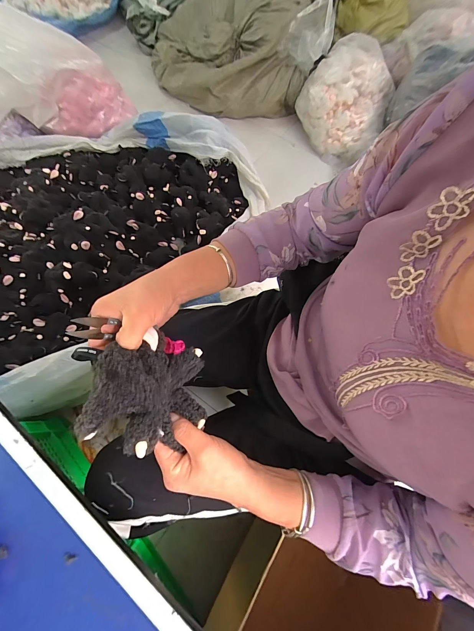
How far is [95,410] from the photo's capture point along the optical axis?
0.820 feet

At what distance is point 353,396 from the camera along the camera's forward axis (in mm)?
274

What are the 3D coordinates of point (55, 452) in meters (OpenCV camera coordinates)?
(-0.448, 0.339, 0.665)

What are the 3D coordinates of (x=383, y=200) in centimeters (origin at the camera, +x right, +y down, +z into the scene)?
(14.0, -11.0, 25.8)

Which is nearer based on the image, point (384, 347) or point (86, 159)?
point (384, 347)

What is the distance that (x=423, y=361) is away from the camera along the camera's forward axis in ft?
0.728

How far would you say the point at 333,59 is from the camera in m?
1.047

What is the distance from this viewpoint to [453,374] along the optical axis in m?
0.200

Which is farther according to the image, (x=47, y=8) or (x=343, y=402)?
(x=47, y=8)

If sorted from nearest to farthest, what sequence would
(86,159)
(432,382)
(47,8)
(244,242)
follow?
(432,382) < (244,242) < (86,159) < (47,8)

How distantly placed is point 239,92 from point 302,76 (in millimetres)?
280

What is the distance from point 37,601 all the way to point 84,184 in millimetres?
1152

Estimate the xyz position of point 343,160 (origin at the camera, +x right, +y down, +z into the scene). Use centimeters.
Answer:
(46.6, -68.4, 118.4)

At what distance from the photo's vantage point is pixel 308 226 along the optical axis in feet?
1.195

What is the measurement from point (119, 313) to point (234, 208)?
0.827 m

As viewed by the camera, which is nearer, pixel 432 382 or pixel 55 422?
pixel 432 382

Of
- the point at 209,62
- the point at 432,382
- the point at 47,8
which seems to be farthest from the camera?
the point at 47,8

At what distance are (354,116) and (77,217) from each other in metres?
1.121

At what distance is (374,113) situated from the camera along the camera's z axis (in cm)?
108.1

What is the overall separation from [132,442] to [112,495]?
17.1cm

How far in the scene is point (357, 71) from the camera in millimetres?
1048

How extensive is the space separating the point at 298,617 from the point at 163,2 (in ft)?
7.665

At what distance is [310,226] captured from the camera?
0.362 meters
